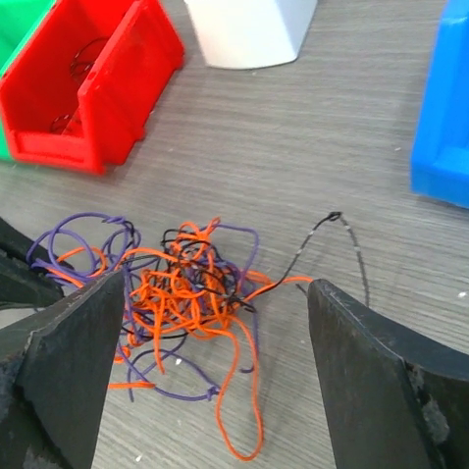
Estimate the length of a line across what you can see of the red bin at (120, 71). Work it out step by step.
Physical size: about 13.3 cm
Opposite edges: (23, 46), (149, 113)
Size in the image = sqrt((149 - 23)^2 + (113 - 46)^2) = 143 px
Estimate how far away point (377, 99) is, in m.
0.313
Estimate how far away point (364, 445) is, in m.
0.091
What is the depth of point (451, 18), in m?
0.179
